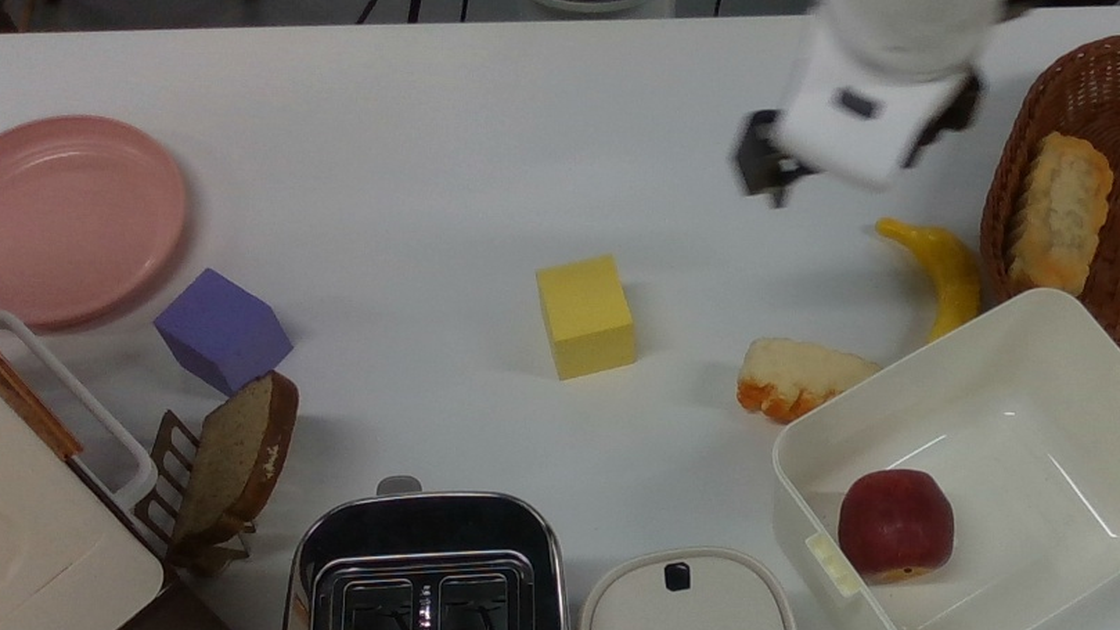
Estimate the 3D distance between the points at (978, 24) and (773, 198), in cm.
23.6
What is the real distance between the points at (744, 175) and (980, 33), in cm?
20.0
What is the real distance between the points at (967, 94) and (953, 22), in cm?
17.4
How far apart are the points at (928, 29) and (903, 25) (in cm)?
1.2
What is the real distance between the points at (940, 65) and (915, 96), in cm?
1.8
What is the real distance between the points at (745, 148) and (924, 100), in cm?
15.5
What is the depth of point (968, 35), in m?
0.582
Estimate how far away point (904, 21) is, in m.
0.561
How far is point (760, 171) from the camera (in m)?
0.737
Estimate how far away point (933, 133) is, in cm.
77.1
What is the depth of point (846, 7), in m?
0.582
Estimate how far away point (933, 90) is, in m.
0.605
